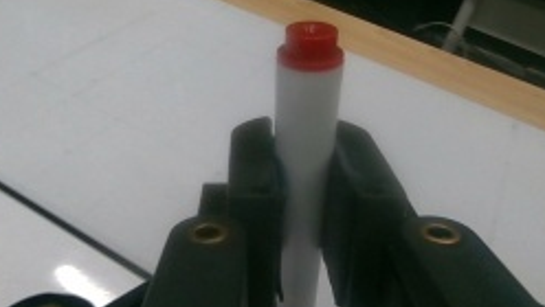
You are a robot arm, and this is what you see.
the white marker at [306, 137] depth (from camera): 9 centimeters.
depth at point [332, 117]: 9 centimeters.
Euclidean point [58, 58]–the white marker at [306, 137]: 23 centimeters.
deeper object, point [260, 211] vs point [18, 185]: Point [18, 185].
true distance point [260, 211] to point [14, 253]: 13 centimeters.
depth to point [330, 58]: 8 centimeters.
